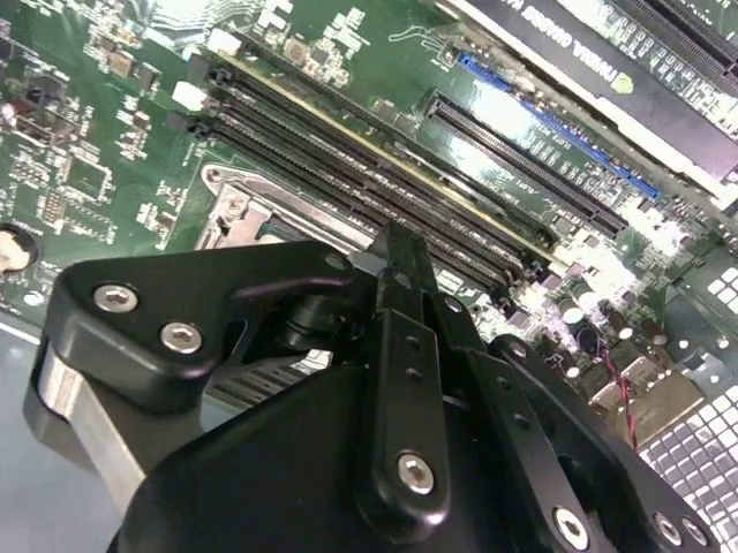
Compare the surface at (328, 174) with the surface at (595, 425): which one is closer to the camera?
surface at (595, 425)
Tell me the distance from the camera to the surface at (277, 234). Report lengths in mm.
189
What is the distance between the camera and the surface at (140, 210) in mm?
194
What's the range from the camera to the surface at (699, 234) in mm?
187
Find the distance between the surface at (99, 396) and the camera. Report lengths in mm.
67
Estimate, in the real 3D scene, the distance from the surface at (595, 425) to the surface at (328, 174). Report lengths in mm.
127
